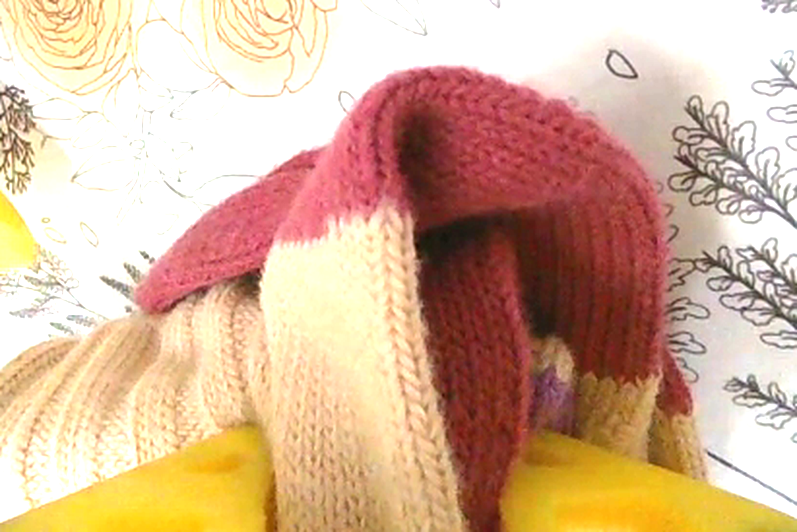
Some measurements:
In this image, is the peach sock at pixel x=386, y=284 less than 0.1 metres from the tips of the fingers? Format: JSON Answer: {"result": true}
